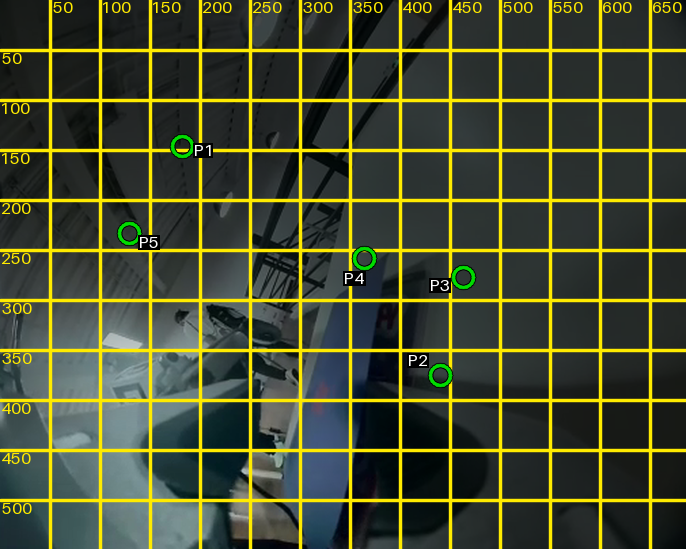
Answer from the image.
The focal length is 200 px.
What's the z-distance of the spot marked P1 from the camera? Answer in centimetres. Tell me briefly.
Roughly 239.7 cm.
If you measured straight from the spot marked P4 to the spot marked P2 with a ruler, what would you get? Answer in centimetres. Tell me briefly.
It's about 16.4 cm.
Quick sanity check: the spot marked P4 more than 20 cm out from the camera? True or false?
True
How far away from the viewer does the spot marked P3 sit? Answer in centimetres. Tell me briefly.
11.0 cm or so.
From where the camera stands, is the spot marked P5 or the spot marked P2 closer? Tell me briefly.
The spot marked P2.
